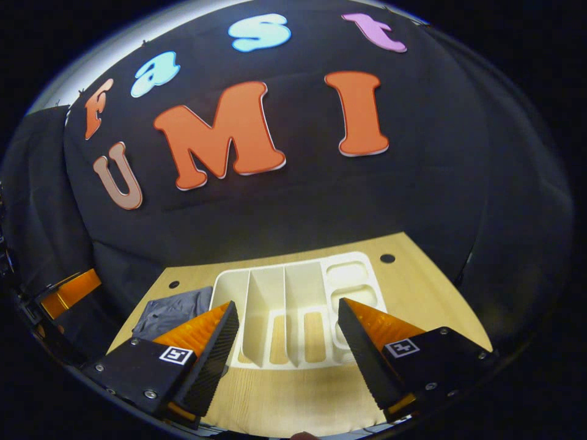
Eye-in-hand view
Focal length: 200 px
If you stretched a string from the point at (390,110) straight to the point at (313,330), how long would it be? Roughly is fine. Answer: around 69 centimeters
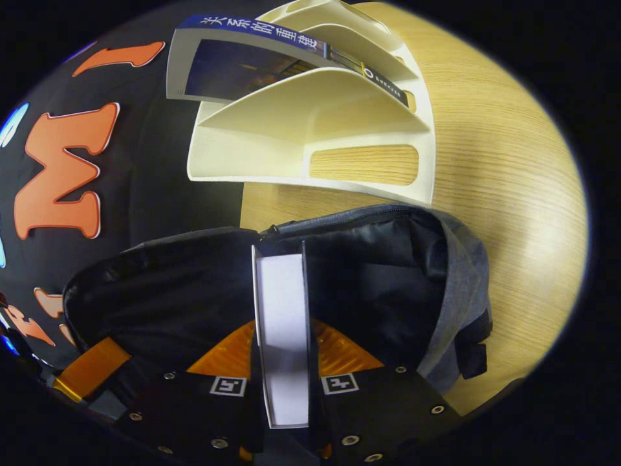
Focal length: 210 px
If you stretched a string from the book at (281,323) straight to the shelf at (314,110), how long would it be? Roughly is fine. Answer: around 20 centimeters
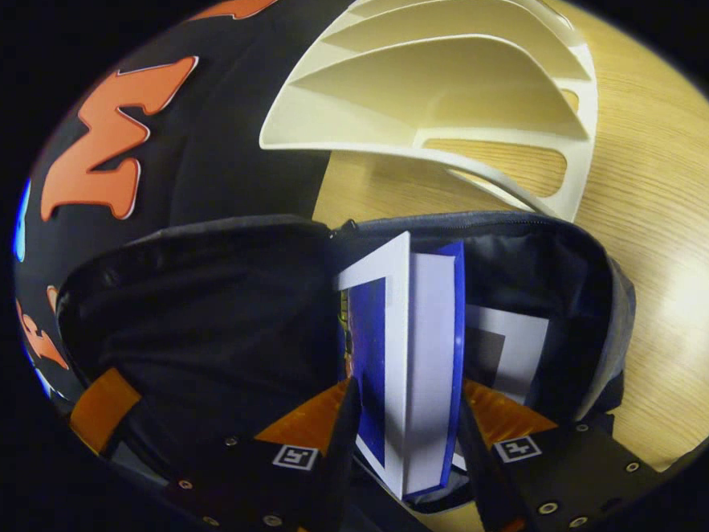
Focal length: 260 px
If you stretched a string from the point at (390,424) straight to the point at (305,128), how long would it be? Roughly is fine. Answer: around 26 centimeters
